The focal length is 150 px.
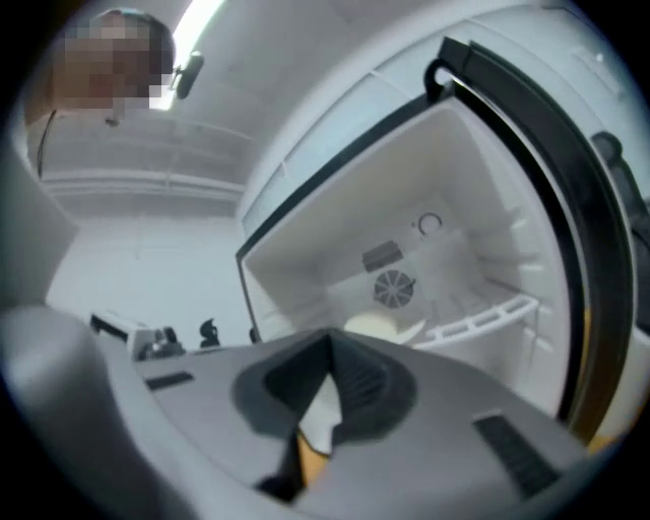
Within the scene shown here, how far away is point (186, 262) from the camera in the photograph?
4.438 feet

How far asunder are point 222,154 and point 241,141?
33.4 cm

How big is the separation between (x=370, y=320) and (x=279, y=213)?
0.602 ft

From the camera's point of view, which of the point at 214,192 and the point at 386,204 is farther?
the point at 214,192

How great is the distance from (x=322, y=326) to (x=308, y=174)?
3.648 ft

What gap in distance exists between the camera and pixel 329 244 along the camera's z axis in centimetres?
32.4

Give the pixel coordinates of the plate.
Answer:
[377,327]

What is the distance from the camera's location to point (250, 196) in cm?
173.3

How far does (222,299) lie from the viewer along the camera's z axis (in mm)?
1509

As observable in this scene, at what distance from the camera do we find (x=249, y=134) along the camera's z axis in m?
1.61

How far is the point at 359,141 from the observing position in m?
0.13

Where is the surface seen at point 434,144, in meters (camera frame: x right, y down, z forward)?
(0.112, -0.117, 0.119)

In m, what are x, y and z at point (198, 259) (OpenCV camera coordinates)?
(-1.498, 0.032, 1.471)

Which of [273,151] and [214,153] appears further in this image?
[214,153]

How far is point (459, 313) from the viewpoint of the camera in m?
0.22

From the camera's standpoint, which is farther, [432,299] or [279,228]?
[432,299]

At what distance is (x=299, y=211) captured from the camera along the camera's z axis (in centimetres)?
17.8

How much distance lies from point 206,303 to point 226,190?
4.714 feet
